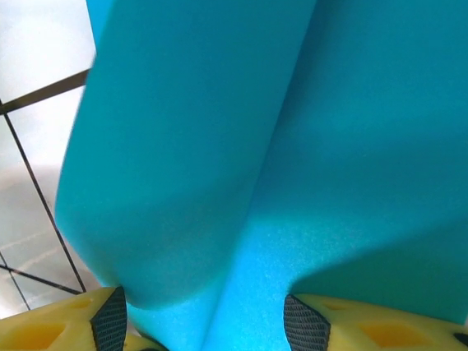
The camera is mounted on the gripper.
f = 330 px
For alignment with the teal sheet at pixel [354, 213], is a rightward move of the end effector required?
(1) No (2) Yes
2

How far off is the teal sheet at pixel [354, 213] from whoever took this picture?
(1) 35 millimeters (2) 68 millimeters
2

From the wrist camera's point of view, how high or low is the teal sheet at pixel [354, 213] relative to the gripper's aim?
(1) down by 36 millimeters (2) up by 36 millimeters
2

